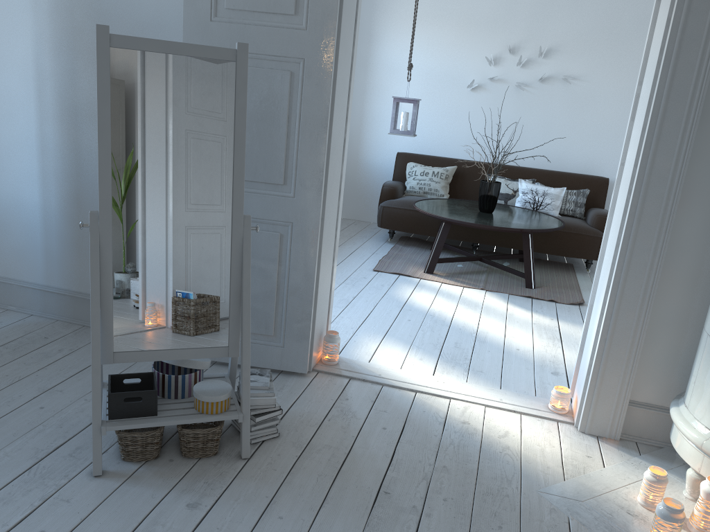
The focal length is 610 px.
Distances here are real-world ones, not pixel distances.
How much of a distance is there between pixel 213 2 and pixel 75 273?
165 centimetres

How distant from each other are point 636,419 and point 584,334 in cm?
45

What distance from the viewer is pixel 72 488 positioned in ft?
6.79

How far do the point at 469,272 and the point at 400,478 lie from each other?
10.4 feet

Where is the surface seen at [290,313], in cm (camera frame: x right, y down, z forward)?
(-31, 17, 296)

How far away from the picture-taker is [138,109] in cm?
206

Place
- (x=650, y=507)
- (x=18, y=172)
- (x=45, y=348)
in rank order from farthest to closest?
(x=18, y=172)
(x=45, y=348)
(x=650, y=507)

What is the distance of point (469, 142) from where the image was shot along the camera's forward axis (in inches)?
255

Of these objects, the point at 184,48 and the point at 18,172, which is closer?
the point at 184,48

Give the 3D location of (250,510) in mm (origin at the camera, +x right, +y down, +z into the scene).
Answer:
(-348, 780, 2052)

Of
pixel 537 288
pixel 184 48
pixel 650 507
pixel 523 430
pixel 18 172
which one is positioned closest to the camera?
pixel 184 48

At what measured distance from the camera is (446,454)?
2.50 m

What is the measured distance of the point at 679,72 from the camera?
92.1 inches

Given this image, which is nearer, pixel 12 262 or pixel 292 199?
pixel 292 199

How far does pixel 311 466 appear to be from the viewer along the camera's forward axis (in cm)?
232

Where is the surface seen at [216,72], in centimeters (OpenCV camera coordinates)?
(-48, -71, 212)

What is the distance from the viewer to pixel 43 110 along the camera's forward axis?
315 centimetres

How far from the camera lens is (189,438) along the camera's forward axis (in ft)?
7.42

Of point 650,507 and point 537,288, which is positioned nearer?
point 650,507

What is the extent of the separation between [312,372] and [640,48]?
4.83m

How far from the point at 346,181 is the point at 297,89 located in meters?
4.27

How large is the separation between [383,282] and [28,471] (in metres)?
3.02

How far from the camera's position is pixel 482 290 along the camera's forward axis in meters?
4.81
